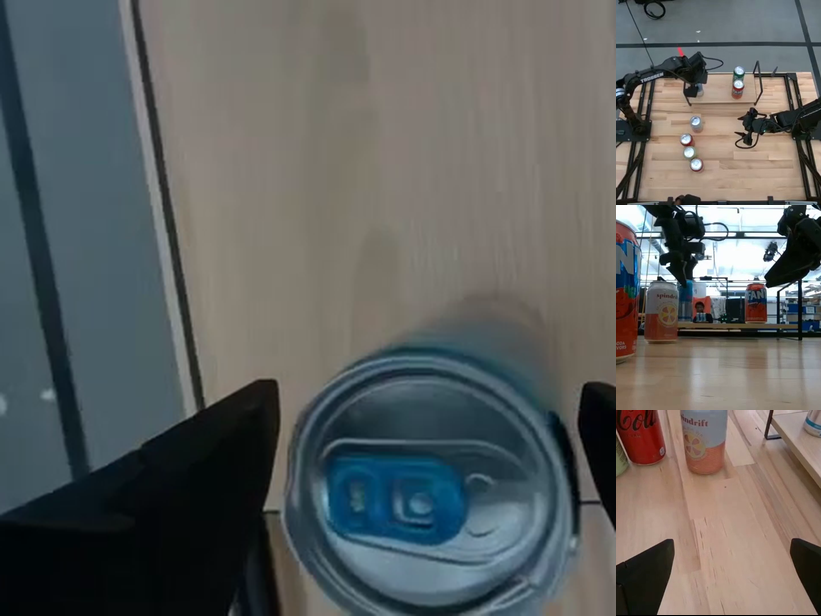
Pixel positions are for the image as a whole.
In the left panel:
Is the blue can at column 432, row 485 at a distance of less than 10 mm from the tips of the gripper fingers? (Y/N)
N.
